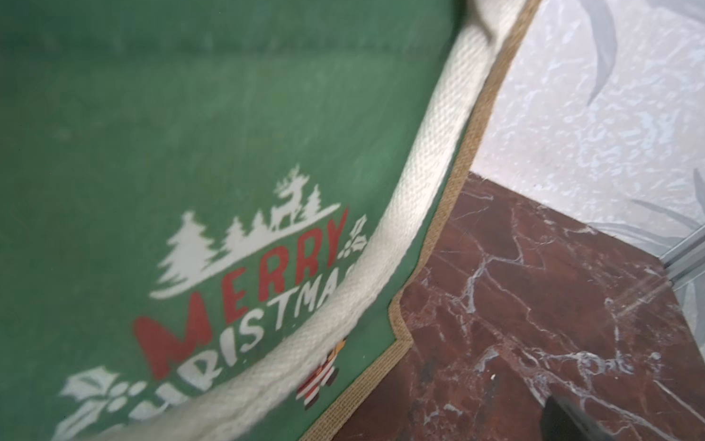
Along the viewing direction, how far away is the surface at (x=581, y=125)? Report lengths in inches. Looks like 15.9 inches.
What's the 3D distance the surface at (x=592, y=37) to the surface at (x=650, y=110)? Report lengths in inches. They're about 4.5 inches apart.
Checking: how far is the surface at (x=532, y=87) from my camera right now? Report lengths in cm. About 40.2 centimeters from the camera.
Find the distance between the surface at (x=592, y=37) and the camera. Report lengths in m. Depth: 0.350 meters.
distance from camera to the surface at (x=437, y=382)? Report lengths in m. Maybe 0.245 meters.
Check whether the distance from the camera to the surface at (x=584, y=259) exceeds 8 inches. Yes.
